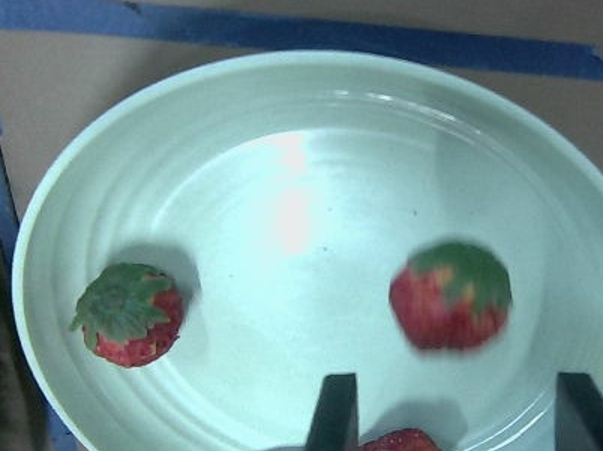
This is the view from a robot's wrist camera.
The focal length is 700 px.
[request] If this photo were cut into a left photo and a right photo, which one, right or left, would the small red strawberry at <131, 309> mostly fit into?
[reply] left
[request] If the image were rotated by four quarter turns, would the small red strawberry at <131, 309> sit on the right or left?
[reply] left
